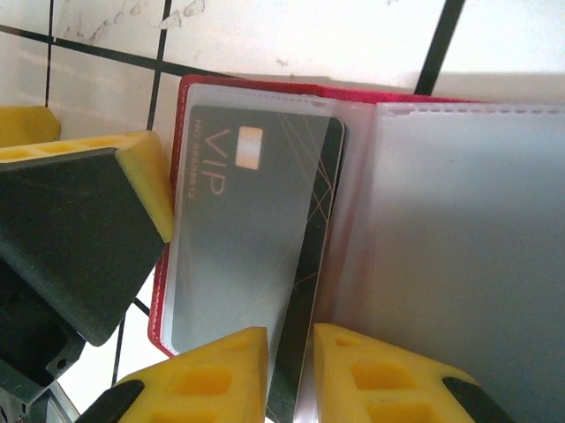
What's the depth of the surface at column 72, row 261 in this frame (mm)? 89
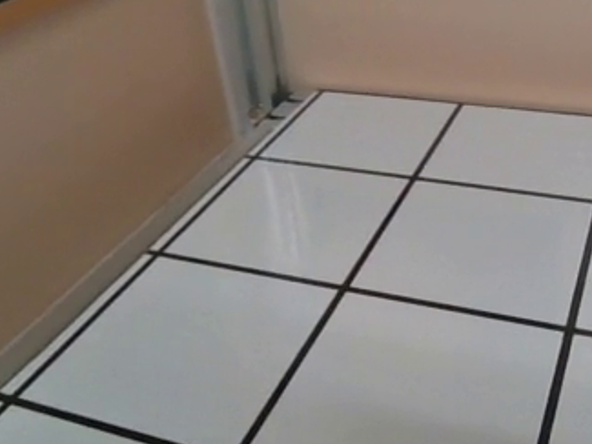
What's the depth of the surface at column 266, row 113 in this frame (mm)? 539
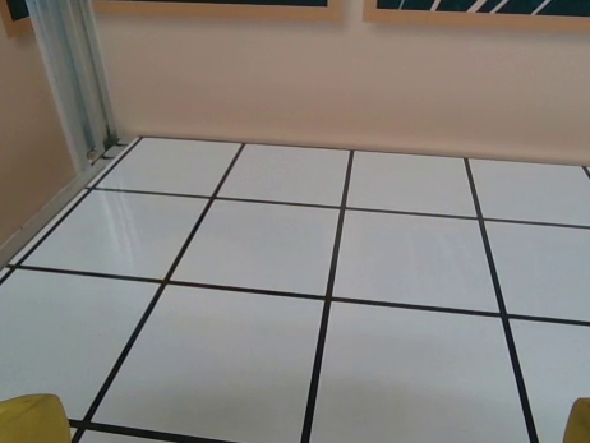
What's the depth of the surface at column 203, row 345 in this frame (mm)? 267
